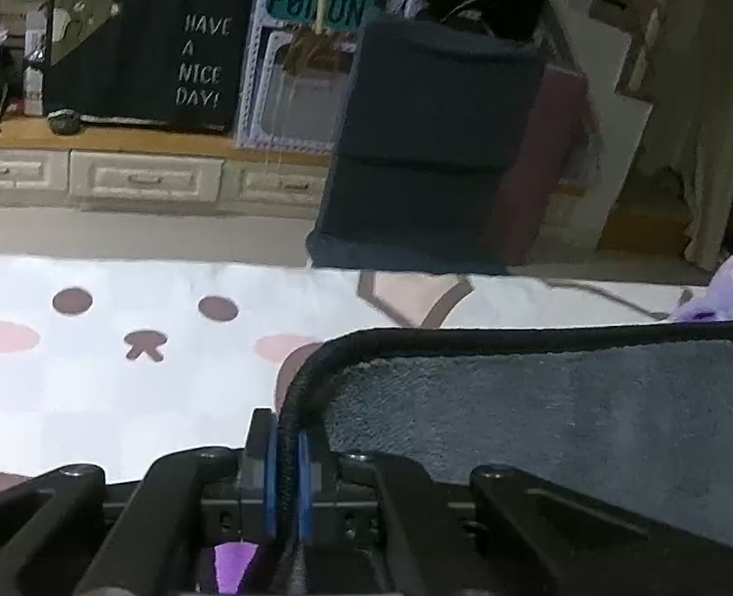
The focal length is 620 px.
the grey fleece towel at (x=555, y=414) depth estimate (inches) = 8.0
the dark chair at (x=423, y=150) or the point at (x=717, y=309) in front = point at (x=717, y=309)
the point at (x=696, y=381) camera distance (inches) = 9.0
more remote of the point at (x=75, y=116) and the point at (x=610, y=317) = point at (x=75, y=116)
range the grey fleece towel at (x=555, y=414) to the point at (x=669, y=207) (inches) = 115.8
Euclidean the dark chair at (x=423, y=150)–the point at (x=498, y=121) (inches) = 6.4
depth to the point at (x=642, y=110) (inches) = 87.9
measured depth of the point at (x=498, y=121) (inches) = 44.2
